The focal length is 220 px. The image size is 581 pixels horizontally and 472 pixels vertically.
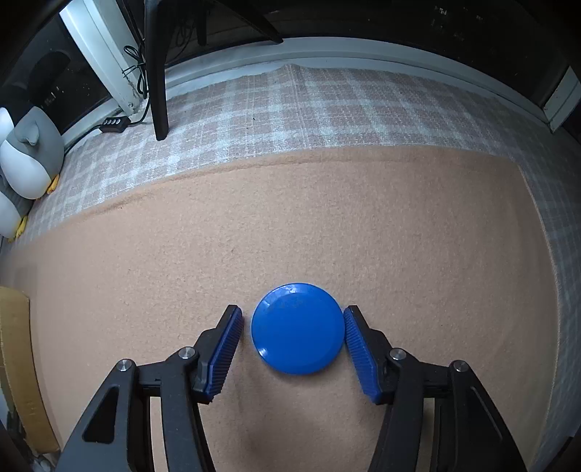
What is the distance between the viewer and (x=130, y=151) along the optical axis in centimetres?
18.4

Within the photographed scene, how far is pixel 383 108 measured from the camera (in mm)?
177

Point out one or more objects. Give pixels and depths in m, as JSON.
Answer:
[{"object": "tan carpet", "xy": [327, 218], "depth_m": 0.145}, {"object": "blue round lid", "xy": [298, 329], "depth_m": 0.114}]

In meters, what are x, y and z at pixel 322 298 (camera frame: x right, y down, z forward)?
(0.017, 0.025, 0.118)

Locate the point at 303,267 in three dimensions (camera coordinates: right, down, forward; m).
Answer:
(0.007, 0.009, 0.137)

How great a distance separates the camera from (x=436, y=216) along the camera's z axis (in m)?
0.141

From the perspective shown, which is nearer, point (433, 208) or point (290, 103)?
point (433, 208)

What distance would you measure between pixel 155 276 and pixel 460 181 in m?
0.260

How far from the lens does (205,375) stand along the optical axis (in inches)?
2.60

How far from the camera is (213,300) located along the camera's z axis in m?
0.134

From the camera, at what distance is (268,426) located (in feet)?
0.359

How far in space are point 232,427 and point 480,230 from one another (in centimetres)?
23.8

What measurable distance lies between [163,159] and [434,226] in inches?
9.32

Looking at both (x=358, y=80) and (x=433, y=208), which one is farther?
(x=358, y=80)

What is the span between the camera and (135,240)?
0.150 m

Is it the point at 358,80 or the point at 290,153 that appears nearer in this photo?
the point at 290,153

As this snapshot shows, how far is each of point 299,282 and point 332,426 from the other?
97 mm

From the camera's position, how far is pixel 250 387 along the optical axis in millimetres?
118
